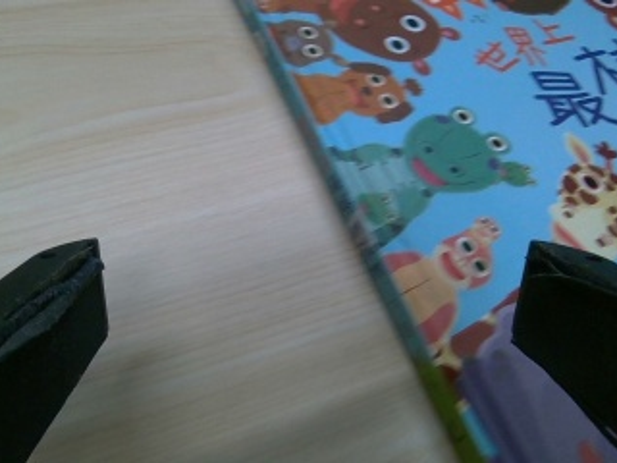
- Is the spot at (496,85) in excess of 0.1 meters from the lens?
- yep
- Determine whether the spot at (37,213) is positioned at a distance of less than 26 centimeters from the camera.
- yep
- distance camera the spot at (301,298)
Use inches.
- The camera is 4.7 inches from the spot at (301,298).
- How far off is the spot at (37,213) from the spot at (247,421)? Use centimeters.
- Straight line: 8.3 centimeters.
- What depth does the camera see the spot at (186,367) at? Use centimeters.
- Depth: 10.4 centimeters.
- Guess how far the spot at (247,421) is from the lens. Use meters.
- Looks like 0.101 meters.
